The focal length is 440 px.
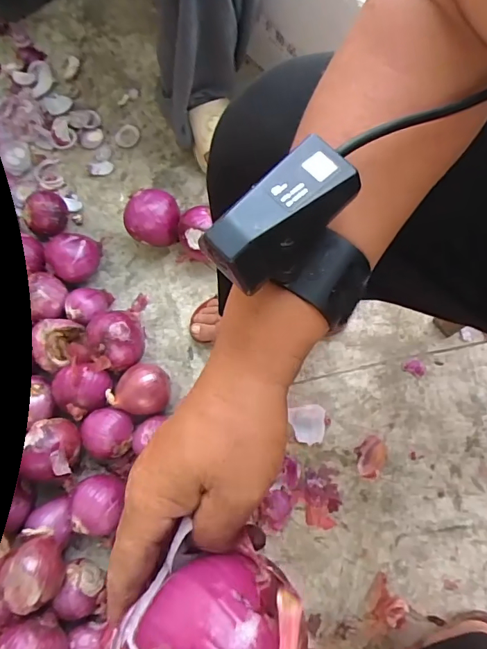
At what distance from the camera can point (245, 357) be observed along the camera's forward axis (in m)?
0.207

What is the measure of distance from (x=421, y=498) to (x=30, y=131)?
916 mm

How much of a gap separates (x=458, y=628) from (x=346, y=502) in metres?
0.199

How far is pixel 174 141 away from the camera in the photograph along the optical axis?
818mm

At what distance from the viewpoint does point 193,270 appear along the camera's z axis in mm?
762

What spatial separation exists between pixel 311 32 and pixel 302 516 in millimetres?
723

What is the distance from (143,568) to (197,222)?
1.833ft

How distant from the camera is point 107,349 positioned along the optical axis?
65.4 cm

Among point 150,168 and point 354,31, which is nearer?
point 354,31

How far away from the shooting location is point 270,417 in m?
0.201

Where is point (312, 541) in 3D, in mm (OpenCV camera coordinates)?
(101, 317, 642)

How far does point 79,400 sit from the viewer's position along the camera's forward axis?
65.6 cm

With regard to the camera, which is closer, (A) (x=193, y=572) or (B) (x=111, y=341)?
(A) (x=193, y=572)

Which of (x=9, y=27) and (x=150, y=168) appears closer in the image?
(x=150, y=168)

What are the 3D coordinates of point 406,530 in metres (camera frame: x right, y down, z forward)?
(0.235, 0.299, 0.638)

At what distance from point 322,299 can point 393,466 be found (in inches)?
21.24

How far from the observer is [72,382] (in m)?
0.643

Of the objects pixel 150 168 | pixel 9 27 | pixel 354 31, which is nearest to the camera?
pixel 354 31

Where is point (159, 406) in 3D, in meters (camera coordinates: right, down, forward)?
(-0.126, 0.124, 0.663)

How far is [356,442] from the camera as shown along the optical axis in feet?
2.213

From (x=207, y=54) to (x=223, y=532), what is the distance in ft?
2.232

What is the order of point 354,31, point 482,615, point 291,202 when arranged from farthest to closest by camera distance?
1. point 482,615
2. point 354,31
3. point 291,202

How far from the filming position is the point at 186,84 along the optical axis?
0.706 meters
